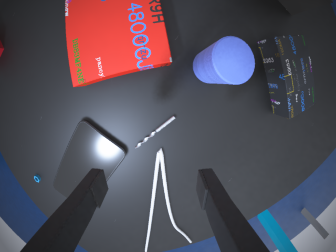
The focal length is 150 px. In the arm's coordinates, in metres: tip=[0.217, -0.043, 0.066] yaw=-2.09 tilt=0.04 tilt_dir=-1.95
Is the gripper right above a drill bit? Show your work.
Drill bit: at (156, 130)
Going straight down, the gripper lands at: (153, 134)
Offset right in the picture ≈ 0.004 m
Offset up in the picture ≈ 0.005 m
Picture right, in the arm's axes = (cos(yaw), sin(yaw)) = (cos(-2.09), sin(-2.09)) = (-0.496, -0.868)
Picture up, in the arm's axes = (-sin(yaw), cos(yaw)) = (0.868, -0.496)
Move = offset right × picture right + offset up × picture up = 0.004 × (-0.496, -0.868) + 0.005 × (0.868, -0.496) = (0.002, -0.006) m
Target = tip + move = (0.217, -0.043) + (0.002, -0.006) = (0.219, -0.049) m
Distance to move = √(0.002² + (-0.006)²) = 0.006 m
Lined up (within 0.02 m)? 0.006 < 0.02, so yes
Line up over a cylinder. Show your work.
Cylinder: at (225, 61)
Going straight down, the gripper lands at: (153, 134)
Offset right in the picture ≈ 0.059 m
Offset up in the picture ≈ 0.079 m
Picture right, in the arm's axes = (cos(yaw), sin(yaw)) = (cos(-2.09), sin(-2.09)) = (-0.496, -0.868)
Picture up, in the arm's axes = (-sin(yaw), cos(yaw)) = (0.868, -0.496)
Move = offset right × picture right + offset up × picture up = 0.059 × (-0.496, -0.868) + 0.079 × (0.868, -0.496) = (0.039, -0.090) m
Target = tip + move = (0.217, -0.043) + (0.039, -0.090) = (0.256, -0.133) m
Distance to move = √(0.039² + (-0.090)²) = 0.098 m
Lined up before the move (within 0.02 m)? 0.098 ≥ 0.02, so no
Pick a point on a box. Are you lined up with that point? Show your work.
Box: at (114, 38)
Going straight down, the gripper lands at: (153, 134)
Offset right in the picture ≈ -0.036 m
Offset up in the picture ≈ 0.109 m
Picture right, in the arm's axes = (cos(yaw), sin(yaw)) = (cos(-2.09), sin(-2.09)) = (-0.496, -0.868)
Picture up, in the arm's axes = (-sin(yaw), cos(yaw)) = (0.868, -0.496)
Move = offset right × picture right + offset up × picture up = -0.036 × (-0.496, -0.868) + 0.109 × (0.868, -0.496) = (0.112, -0.023) m
Target = tip + move = (0.217, -0.043) + (0.112, -0.023) = (0.329, -0.066) m
Distance to move = √(0.112² + (-0.023)²) = 0.114 m
Lined up (within 0.02 m)? 0.114 ≥ 0.02, so no
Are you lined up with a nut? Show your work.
Nut: at (37, 178)
Going straight down, the gripper lands at: (153, 134)
Offset right in the picture ≈ -0.223 m
Offset up in the picture ≈ -0.082 m
Picture right, in the arm's axes = (cos(yaw), sin(yaw)) = (cos(-2.09), sin(-2.09)) = (-0.496, -0.868)
Picture up, in the arm's axes = (-sin(yaw), cos(yaw)) = (0.868, -0.496)
Move = offset right × picture right + offset up × picture up = -0.223 × (-0.496, -0.868) + (-0.082) × (0.868, -0.496) = (0.039, 0.234) m
Target = tip + move = (0.217, -0.043) + (0.039, 0.234) = (0.256, 0.191) m
Distance to move = √(0.039² + 0.234²) = 0.237 m
Lined up (within 0.02 m)? 0.237 ≥ 0.02, so no
